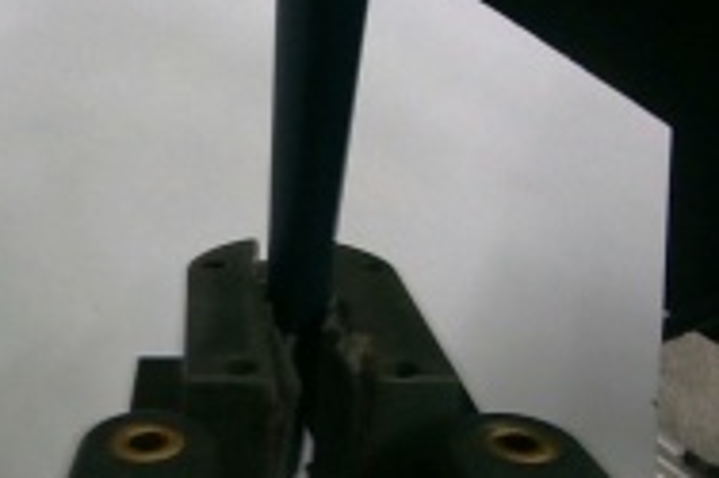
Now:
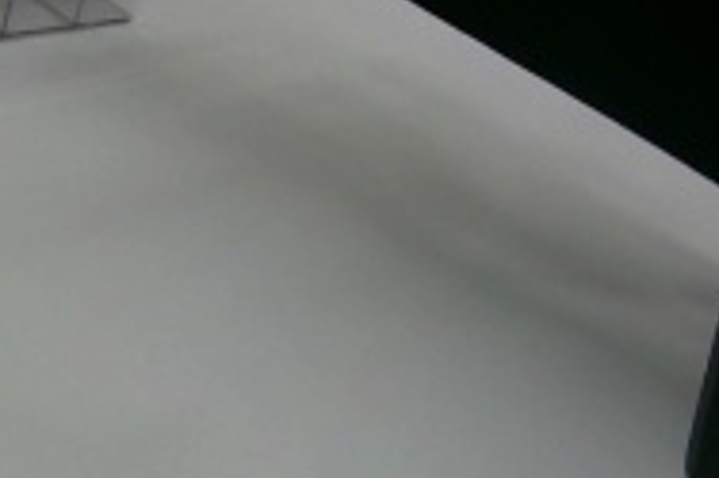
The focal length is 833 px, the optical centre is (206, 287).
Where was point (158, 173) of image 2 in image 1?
out of view
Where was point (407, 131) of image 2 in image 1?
[142, 59]
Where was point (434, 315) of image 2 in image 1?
hidden
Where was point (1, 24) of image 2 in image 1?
out of view
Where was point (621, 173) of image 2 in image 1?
[454, 66]
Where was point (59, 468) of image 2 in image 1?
out of view
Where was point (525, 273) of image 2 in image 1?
hidden
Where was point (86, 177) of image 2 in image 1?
out of view
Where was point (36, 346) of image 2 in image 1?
out of view
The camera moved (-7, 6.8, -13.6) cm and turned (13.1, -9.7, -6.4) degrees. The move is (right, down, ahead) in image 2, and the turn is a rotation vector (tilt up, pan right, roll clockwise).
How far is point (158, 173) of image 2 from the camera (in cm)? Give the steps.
Same point in image 1: out of view, so can't triangulate
Depth by eye ≈ 30.5 cm
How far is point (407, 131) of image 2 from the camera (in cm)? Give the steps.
Same point in image 1: (142, 59)
Lens distortion: small
Without the rotation = (142, 59) rotated by (-13.1, 9.7, 6.4) degrees = (298, 257)
Shift in y = 257 − 131 = 126 px
Pixels from centre = 257 − 287 = -30 px
Depth = (focal length × move down − pixels from centre × move ahead) / shift = (833 × 6.8 − (-30) × (-13.6)) / 126 = (5664.4 − 408) / 126 = 5256.4 / 126 = 41.7 cm
